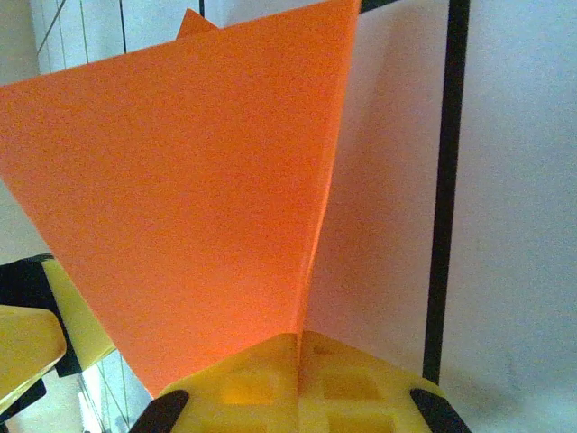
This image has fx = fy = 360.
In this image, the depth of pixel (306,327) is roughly 11.1 cm.
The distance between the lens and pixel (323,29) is 8.0 cm.
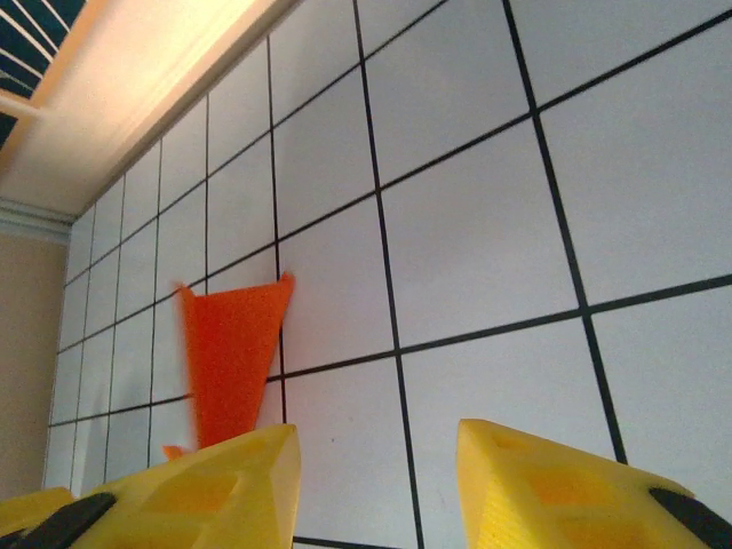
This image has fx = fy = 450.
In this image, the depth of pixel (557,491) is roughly 7.1 cm.
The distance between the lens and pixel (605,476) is 6.6 cm.
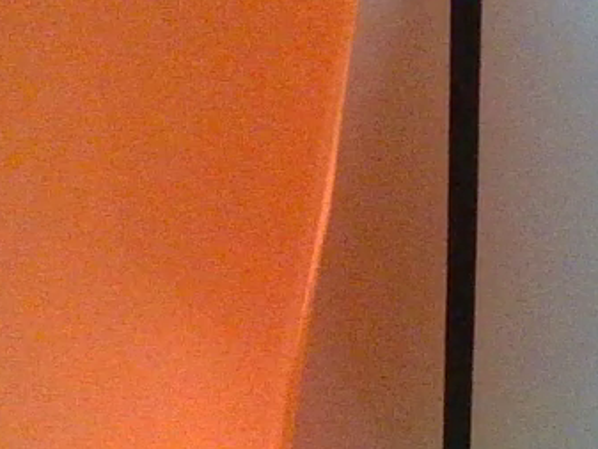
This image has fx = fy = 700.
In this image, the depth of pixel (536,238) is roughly 7.3 cm.
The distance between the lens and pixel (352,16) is 8.6 cm.
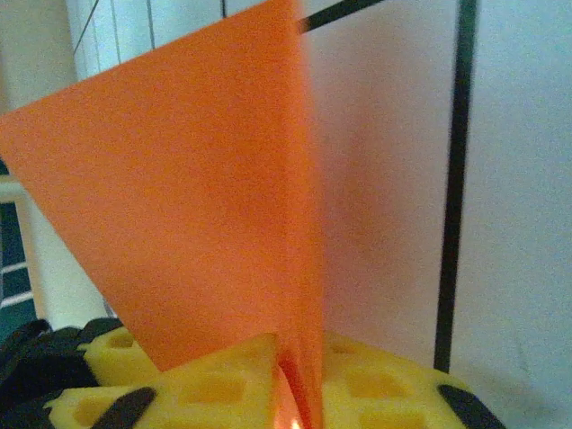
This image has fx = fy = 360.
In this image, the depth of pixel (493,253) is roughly 6.8 cm.
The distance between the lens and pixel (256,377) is 6.7 cm.
